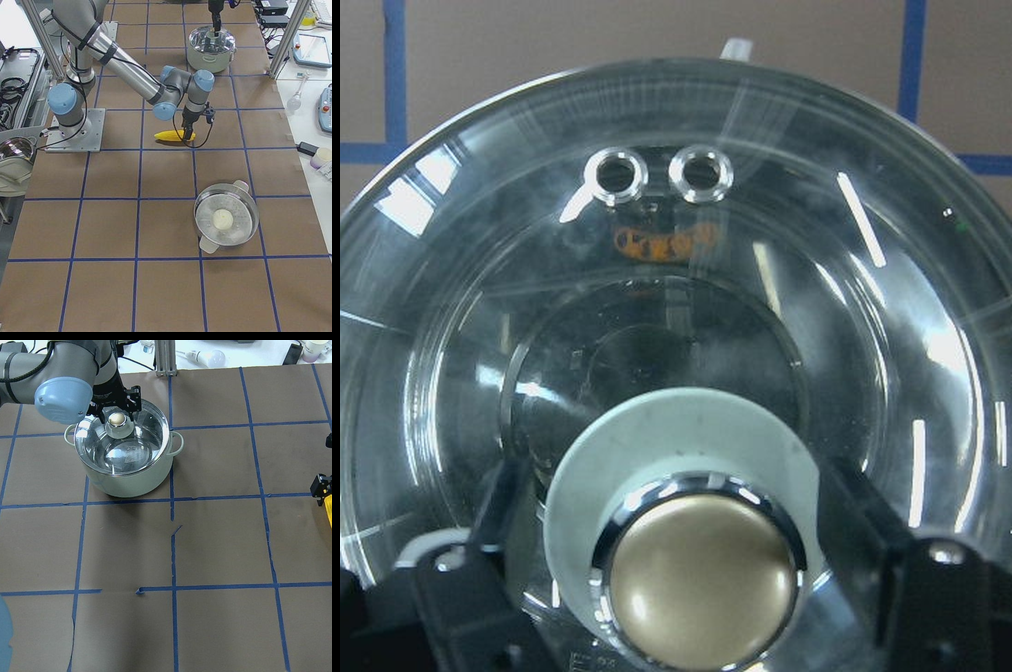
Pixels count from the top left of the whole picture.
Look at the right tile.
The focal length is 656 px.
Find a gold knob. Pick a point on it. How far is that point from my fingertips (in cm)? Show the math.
Where the fingertips would meet: at (677, 492), depth ≈ 15.9 cm
Gold knob: at (700, 564), depth ≈ 13.1 cm
Ahead = object depth − fingertip depth = 13.1 − 15.9 = -2.8 cm
Right of the fingertips ≈ 0.3 cm
Down from the fingertips ≈ 0.8 cm
Distance = √(ahead² + right² + down²) = √((-2.8)² + 0.3² + 0.8²) = 2.9 cm
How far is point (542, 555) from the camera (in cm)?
16.9
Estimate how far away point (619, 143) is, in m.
0.19
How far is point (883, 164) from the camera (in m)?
0.18
